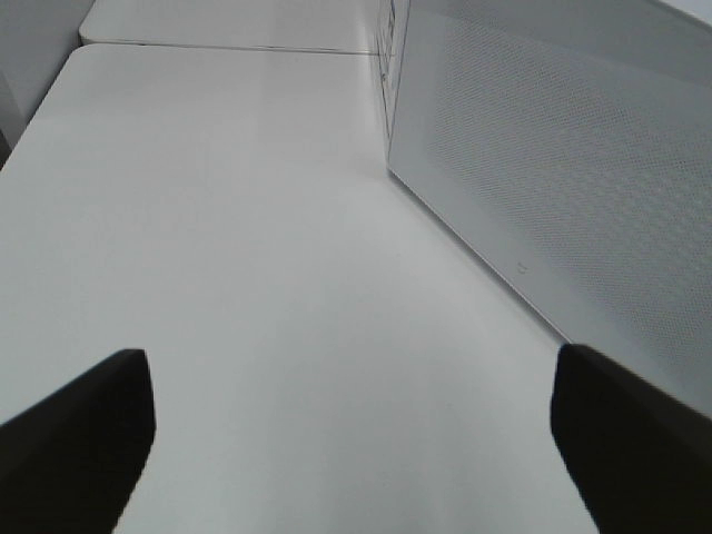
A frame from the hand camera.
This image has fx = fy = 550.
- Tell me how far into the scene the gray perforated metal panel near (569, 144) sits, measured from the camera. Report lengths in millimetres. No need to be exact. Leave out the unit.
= 350
